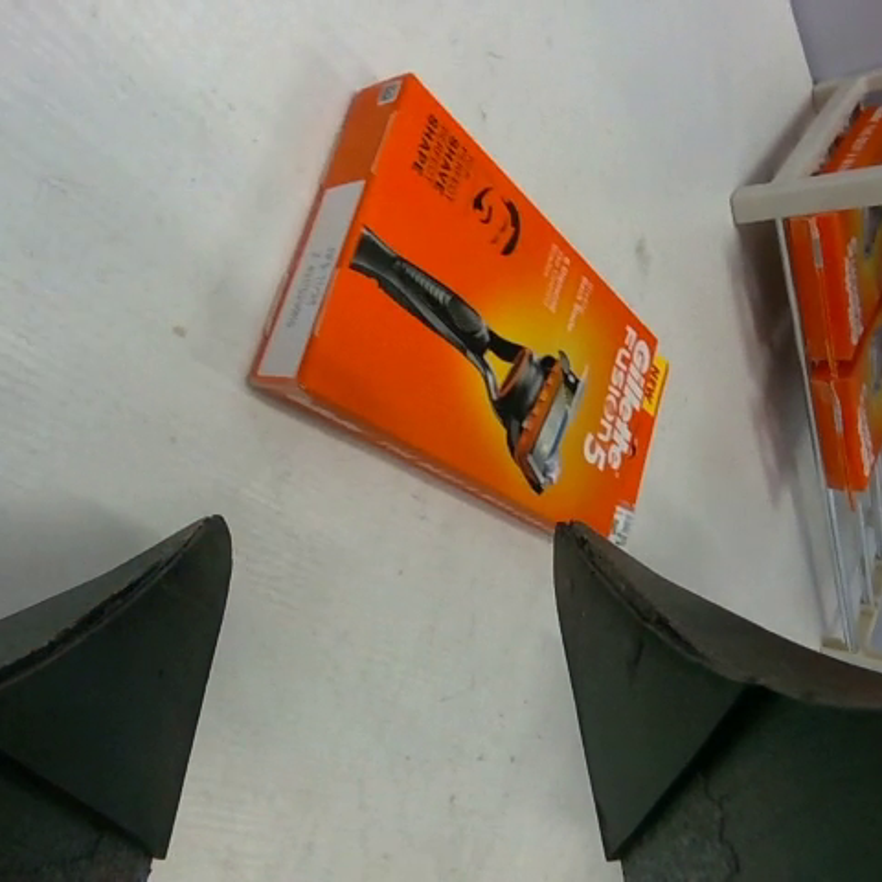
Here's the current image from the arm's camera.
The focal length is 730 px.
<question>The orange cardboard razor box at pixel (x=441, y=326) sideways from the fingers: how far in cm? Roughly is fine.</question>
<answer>Around 1 cm right.</answer>
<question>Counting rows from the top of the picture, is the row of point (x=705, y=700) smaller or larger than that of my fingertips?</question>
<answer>The row number is larger for point (x=705, y=700).</answer>
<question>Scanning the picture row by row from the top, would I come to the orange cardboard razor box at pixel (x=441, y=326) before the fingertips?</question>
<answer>Yes.</answer>
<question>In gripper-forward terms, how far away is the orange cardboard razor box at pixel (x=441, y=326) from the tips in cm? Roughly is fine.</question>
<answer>Around 9 cm forward.</answer>
